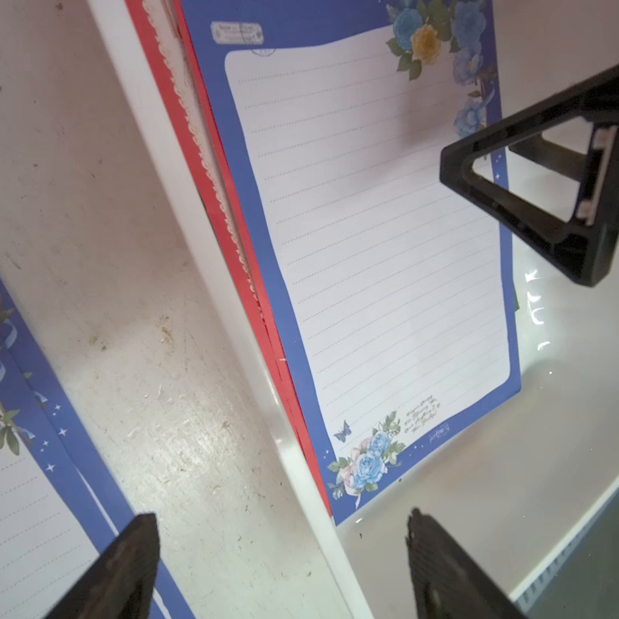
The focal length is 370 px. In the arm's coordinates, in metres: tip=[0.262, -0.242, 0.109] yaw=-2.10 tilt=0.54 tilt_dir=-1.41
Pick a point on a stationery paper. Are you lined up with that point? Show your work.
Stationery paper: at (342, 88)
Where the gripper would land: (198, 412)
Offset right in the picture ≈ 0.075 m
Offset up in the picture ≈ 0.147 m
Picture right, in the arm's axes = (cos(yaw), sin(yaw)) = (cos(-2.10), sin(-2.10)) = (-0.505, -0.863)
Picture up, in the arm's axes = (-sin(yaw), cos(yaw)) = (0.863, -0.505)
Move = offset right × picture right + offset up × picture up = 0.075 × (-0.505, -0.863) + 0.147 × (0.863, -0.505) = (0.089, -0.139) m
Goal = tip + move = (0.262, -0.242) + (0.089, -0.139) = (0.351, -0.381) m
Length of the move = √(0.089² + (-0.139)²) = 0.165 m
Lined up (within 0.02 m)? 0.165 ≥ 0.02, so no
